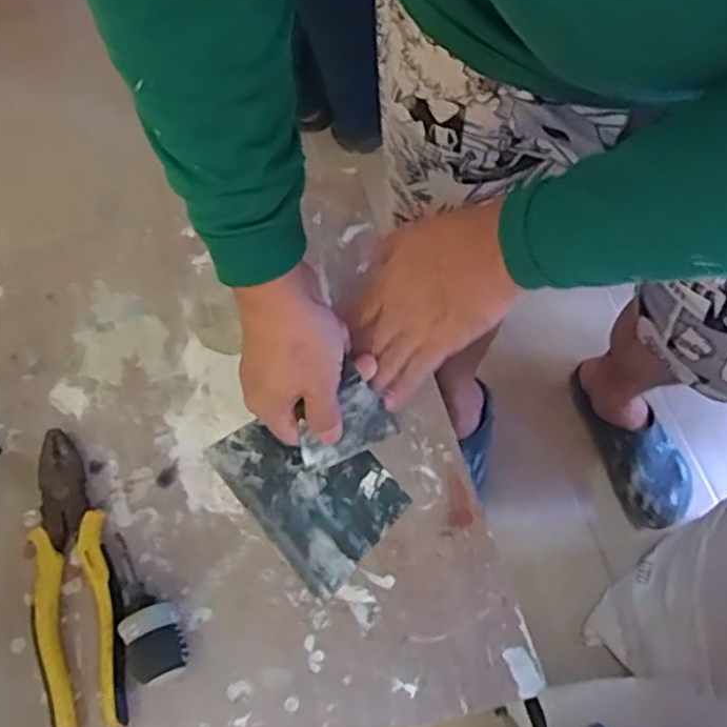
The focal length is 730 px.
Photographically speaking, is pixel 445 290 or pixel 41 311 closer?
pixel 445 290

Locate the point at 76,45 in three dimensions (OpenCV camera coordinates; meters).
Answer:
(-0.651, -0.721, 1.629)

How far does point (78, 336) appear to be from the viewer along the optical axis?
0.599 meters

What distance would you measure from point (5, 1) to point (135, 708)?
1.654m

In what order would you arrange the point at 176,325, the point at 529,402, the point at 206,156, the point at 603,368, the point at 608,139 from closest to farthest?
the point at 206,156
the point at 608,139
the point at 176,325
the point at 603,368
the point at 529,402

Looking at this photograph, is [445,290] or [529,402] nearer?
[445,290]

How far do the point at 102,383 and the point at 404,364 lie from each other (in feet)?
0.800

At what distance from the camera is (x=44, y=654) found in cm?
48.7

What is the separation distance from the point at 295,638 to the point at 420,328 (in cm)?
23.5

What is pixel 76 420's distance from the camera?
0.570 metres

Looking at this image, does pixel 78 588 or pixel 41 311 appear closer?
pixel 78 588

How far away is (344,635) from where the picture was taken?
51.2cm

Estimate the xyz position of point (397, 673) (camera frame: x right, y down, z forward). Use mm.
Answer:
(23, 211, 503)

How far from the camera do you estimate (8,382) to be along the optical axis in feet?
1.908

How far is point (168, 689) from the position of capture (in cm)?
49.4

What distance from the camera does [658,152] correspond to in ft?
1.201

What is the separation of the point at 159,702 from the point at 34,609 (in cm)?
10.7

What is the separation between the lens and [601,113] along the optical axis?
0.480 meters

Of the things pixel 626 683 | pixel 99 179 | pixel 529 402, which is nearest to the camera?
pixel 626 683

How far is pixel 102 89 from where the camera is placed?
5.338 ft

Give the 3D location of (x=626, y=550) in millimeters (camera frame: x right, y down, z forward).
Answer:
(396, 282, 1118)

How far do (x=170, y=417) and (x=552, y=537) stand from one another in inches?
29.71

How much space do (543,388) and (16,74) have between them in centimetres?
131.9
